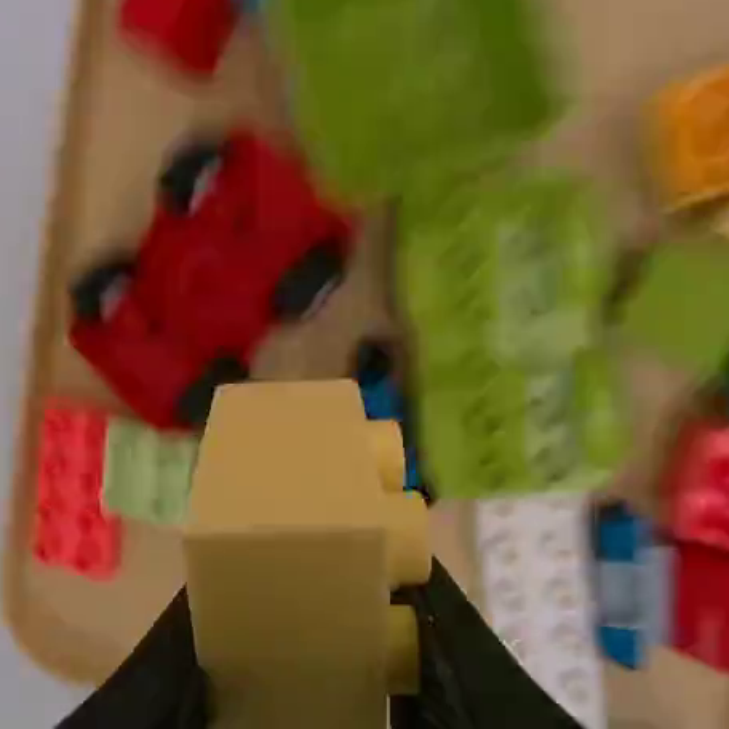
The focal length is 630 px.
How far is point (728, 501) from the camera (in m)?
0.17
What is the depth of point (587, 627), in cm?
19.3
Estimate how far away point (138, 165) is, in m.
0.22
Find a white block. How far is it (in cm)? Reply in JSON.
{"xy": [542, 601], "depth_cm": 19.4}
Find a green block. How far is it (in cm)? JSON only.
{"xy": [509, 331], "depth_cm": 17.5}
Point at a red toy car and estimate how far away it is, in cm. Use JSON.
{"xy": [199, 274], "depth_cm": 19.0}
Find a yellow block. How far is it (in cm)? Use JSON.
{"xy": [286, 504], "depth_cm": 5.8}
